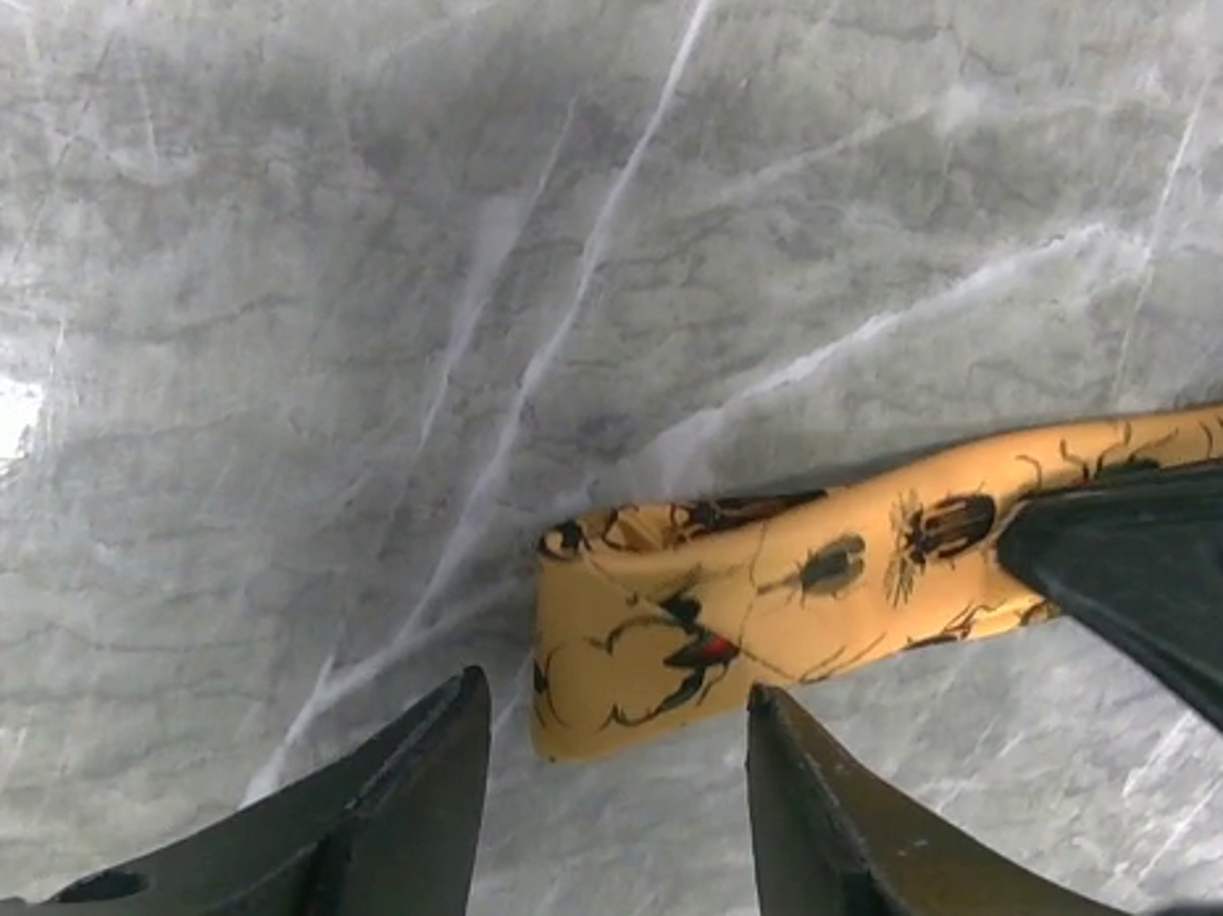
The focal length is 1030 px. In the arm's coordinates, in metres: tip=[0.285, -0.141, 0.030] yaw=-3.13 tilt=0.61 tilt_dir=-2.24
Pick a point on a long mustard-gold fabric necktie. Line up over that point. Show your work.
Long mustard-gold fabric necktie: at (674, 606)
Going straight down, the gripper lands at: (613, 699)
Offset right in the picture ≈ 0.009 m
Offset up in the picture ≈ 0.013 m
Picture right, in the arm's axes = (cos(yaw), sin(yaw)) = (cos(-3.13), sin(-3.13)) = (-1.000, -0.012)
Picture up, in the arm's axes = (-sin(yaw), cos(yaw)) = (0.012, -1.000)
Move = offset right × picture right + offset up × picture up = 0.009 × (-1.000, -0.012) + 0.013 × (0.012, -1.000) = (-0.009, -0.013) m
Goal = tip + move = (0.285, -0.141) + (-0.009, -0.013) = (0.276, -0.154) m
Distance to move = √((-0.009)² + (-0.013)²) = 0.016 m
Lined up to begin with (within 0.02 m)? 0.016 < 0.02, so yes
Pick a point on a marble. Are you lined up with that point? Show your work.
Marble: at (266, 272)
Going straight down, the gripper lands at: (613, 699)
Offset right in the picture ≈ -0.038 m
Offset up in the picture ≈ 0.060 m
Picture right, in the arm's axes = (cos(yaw), sin(yaw)) = (cos(-3.13), sin(-3.13)) = (-1.000, -0.012)
Picture up, in the arm's axes = (-sin(yaw), cos(yaw)) = (0.012, -1.000)
Move = offset right × picture right + offset up × picture up = -0.038 × (-1.000, -0.012) + 0.060 × (0.012, -1.000) = (0.039, -0.060) m
Goal = tip + move = (0.285, -0.141) + (0.039, -0.060) = (0.324, -0.201) m
Distance to move = √(0.039² + (-0.060)²) = 0.072 m
Lined up (within 0.02 m)? 0.072 ≥ 0.02, so no
